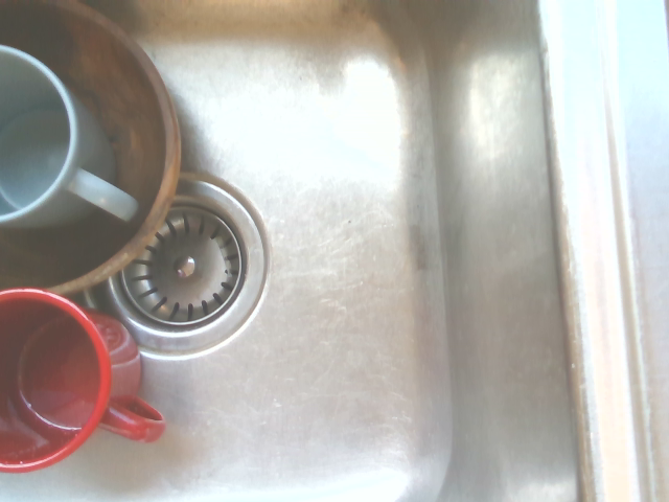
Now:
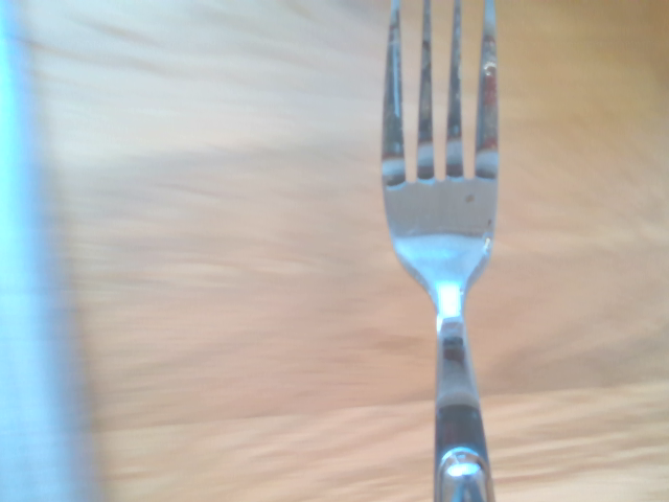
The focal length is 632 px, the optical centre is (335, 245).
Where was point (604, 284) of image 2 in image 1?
out of view
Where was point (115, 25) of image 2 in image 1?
out of view
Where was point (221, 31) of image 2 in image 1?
out of view
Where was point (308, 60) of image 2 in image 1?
out of view
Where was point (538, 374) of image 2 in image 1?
out of view
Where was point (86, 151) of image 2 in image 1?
out of view
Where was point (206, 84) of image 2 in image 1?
out of view
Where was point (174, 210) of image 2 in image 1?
out of view
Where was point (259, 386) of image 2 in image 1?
out of view
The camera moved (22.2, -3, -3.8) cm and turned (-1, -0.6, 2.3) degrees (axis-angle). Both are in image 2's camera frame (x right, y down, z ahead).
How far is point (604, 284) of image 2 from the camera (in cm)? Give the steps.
Same point in image 1: out of view, so can't triangulate
Depth by eye ≈ 23.2 cm
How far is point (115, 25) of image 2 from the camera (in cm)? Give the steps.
Same point in image 1: out of view, so can't triangulate
Depth by eye ≈ 22.9 cm
